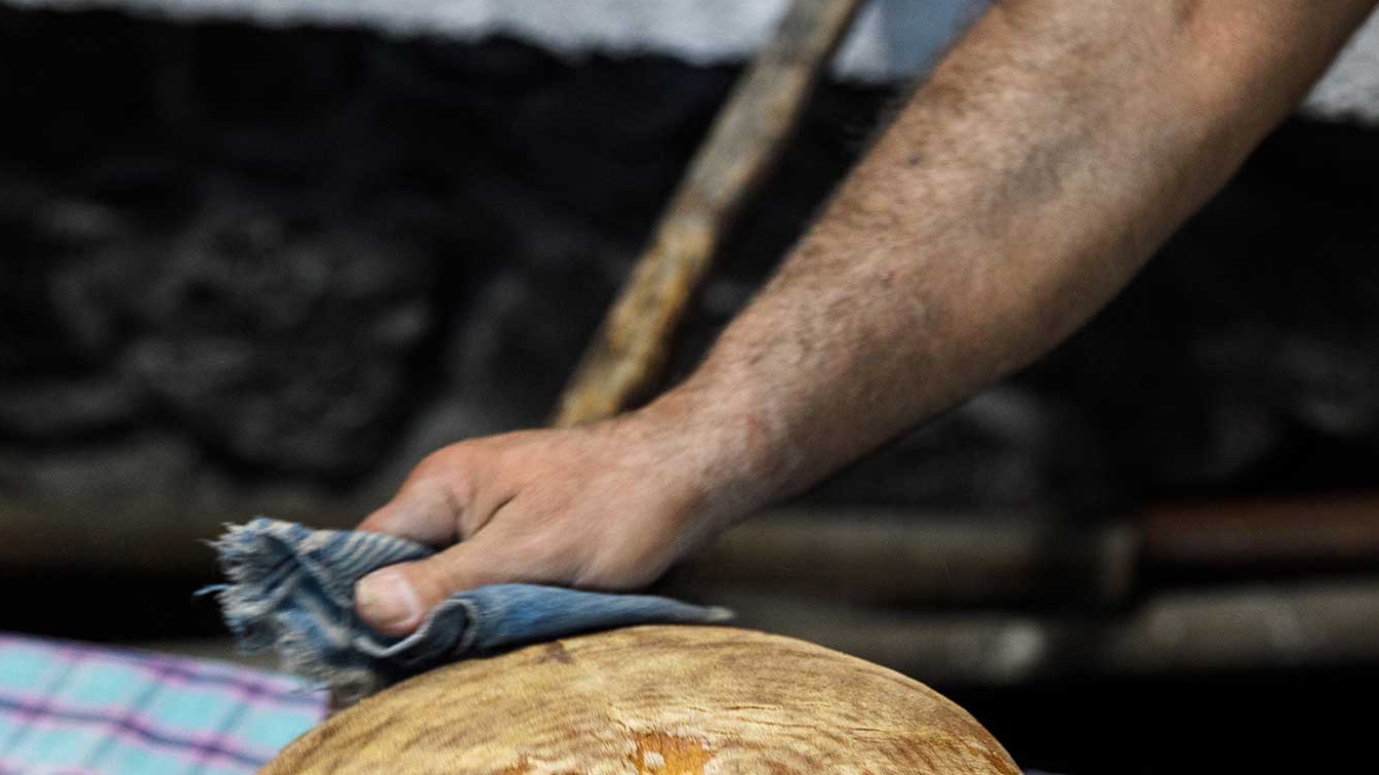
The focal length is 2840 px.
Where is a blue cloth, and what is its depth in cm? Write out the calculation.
Pixel: (352, 653)
Edges: (218, 595), (718, 622)
Apparent span = sqrt((718 - 218)^2 + (622 - 595)^2) = 501 px
Physical span: about 18.0 cm
Distance = focal length * physical span / apparent span = 2840 * 18.0 / 501 = 102.0 cm
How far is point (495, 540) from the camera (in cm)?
104.5
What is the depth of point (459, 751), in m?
0.951
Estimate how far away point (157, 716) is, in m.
1.339
